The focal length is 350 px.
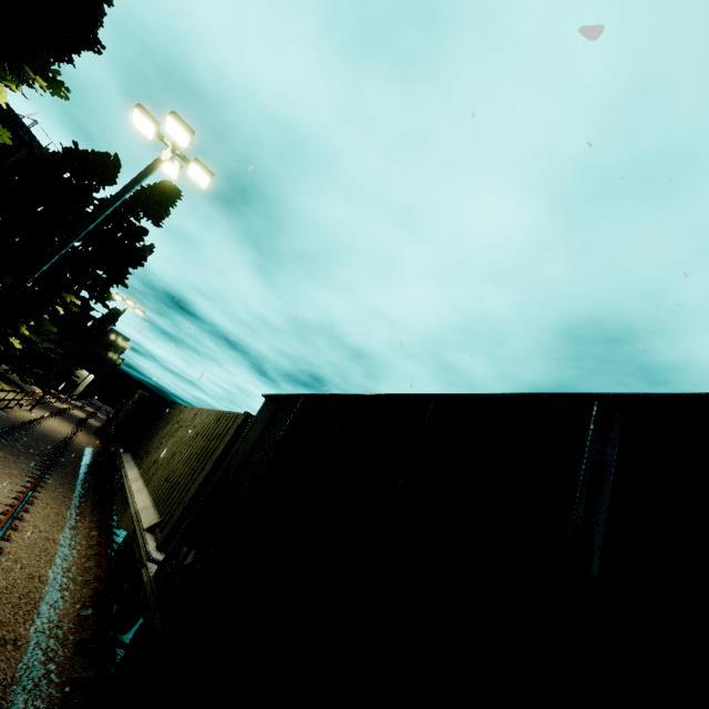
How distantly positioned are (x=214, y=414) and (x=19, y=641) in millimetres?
4758

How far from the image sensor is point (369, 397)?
3.55 metres

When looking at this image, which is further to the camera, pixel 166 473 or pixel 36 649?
pixel 166 473

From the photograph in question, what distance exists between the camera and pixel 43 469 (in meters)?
12.7

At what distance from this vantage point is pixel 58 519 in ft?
31.1

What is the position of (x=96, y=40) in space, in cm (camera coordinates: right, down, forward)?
(-564, -687, 776)

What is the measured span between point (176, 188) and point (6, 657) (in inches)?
1223

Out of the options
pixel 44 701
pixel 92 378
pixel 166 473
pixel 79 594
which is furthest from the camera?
pixel 92 378

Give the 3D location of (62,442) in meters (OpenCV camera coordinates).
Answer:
(-16.19, 4.88, 19.66)

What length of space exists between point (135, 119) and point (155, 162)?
1.29 meters

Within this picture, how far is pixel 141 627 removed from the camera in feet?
14.9

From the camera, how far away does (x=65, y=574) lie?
23.2 feet

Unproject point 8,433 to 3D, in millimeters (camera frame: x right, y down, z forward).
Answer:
(-14641, 3350, 14992)

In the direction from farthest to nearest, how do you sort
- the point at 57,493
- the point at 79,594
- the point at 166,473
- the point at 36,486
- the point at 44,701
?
the point at 57,493, the point at 36,486, the point at 166,473, the point at 79,594, the point at 44,701

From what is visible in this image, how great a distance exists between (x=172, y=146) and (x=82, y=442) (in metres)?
22.3

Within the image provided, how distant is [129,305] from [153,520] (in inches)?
1039

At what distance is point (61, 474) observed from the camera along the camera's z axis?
44.1 feet

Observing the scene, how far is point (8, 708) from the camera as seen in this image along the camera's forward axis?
391cm

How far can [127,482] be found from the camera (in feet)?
33.2

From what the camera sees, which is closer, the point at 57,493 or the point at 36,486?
the point at 36,486

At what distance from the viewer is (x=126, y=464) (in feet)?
41.0

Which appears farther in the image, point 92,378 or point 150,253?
point 92,378

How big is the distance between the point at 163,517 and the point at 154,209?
27.2 metres
